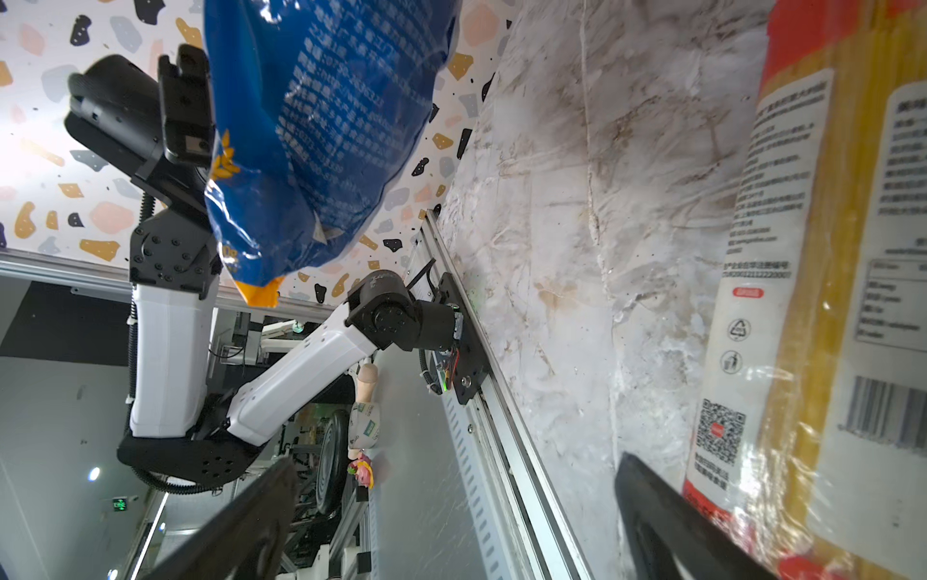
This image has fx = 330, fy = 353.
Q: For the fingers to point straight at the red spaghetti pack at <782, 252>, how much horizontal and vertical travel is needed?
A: 14.9 cm right; 3.5 cm up
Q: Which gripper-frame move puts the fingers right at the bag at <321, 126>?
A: 5.8 cm left; 8.2 cm up; 9.9 cm forward
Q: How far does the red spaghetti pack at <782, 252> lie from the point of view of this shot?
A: 14.6 cm
